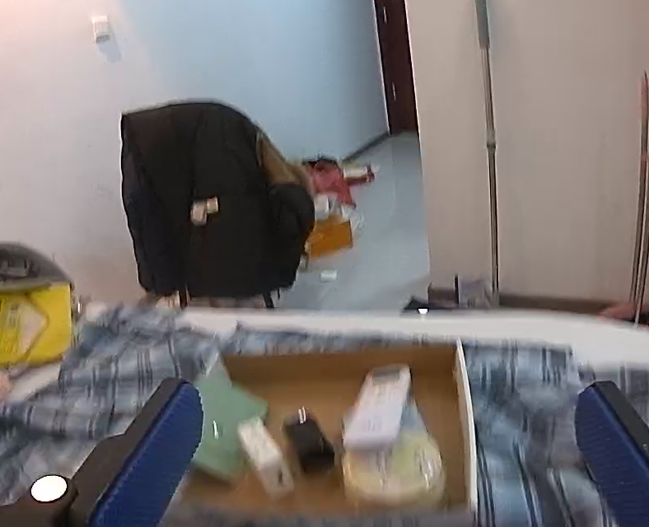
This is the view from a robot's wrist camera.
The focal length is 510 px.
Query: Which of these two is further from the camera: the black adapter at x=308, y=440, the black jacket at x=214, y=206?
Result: Looks like the black jacket.
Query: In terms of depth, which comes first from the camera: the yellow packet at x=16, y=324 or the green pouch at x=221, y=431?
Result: That would be the green pouch.
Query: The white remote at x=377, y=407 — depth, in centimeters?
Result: Approximately 37.9 cm.
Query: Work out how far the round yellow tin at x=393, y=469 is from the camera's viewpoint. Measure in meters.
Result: Somewhere near 0.321 m.
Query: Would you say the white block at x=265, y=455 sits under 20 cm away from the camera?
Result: no
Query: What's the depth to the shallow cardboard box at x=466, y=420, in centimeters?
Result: Somewhere near 36.9 cm.
